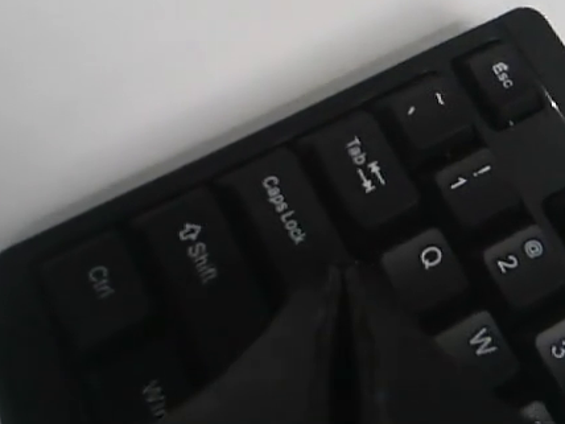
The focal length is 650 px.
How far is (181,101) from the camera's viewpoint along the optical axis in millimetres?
159

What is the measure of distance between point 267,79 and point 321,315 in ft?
0.269

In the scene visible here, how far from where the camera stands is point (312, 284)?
0.106 m

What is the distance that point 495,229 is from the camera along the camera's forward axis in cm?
13.3

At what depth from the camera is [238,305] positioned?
0.129m

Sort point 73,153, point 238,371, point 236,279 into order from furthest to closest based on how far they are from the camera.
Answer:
point 73,153 > point 236,279 > point 238,371

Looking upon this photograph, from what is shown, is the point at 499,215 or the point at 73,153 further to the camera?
the point at 73,153

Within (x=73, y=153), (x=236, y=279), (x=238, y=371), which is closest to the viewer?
(x=238, y=371)

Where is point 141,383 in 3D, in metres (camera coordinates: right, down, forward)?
(-0.026, 0.032, 0.127)

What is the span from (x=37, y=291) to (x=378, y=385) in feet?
0.268

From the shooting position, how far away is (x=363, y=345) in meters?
0.087

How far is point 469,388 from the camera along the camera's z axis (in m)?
0.075

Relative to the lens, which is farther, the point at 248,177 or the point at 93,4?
the point at 93,4

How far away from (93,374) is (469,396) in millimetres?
80

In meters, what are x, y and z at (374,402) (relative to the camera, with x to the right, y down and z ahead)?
(0.010, 0.020, 0.072)

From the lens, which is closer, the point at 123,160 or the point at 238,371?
the point at 238,371

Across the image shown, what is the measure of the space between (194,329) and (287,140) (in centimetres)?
4.3

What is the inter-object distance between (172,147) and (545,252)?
0.286ft

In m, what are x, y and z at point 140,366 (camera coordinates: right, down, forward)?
(-0.026, 0.029, 0.128)

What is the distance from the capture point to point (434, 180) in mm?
135

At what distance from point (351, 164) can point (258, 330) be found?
0.039 m

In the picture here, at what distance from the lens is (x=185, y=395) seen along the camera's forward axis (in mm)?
126

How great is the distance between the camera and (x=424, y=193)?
13.5 centimetres
